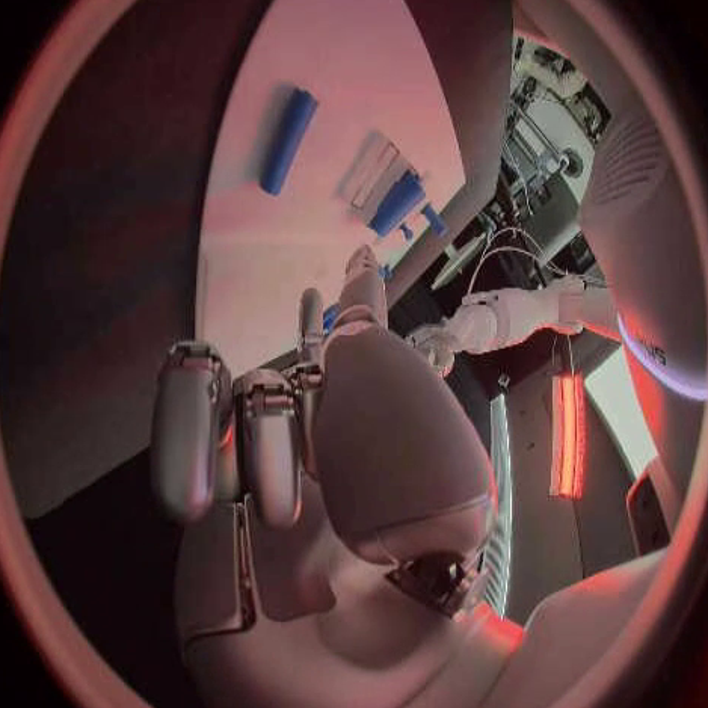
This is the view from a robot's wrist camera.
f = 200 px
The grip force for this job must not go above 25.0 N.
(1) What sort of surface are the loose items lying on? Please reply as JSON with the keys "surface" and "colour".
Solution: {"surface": "smooth tabletop", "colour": "pale, with a pinkish tint"}
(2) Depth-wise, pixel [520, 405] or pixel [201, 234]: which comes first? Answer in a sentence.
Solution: Of pixel [201, 234] and pixel [520, 405], the one nearer the lens is pixel [201, 234].
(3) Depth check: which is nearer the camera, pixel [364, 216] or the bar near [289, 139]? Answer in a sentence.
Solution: When pixel [364, 216] and the bar near [289, 139] are compared by distance to the camera, the closer is the bar near [289, 139].
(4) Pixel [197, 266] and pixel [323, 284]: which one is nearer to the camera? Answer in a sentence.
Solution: In this photo, of pixel [197, 266] and pixel [323, 284], the one closer to the camera is pixel [197, 266].
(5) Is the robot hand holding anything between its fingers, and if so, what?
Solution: Nothing clearly visible
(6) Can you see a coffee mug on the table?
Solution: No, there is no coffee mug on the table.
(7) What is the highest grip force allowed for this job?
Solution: The highest grip force allowed is 25.0 N.
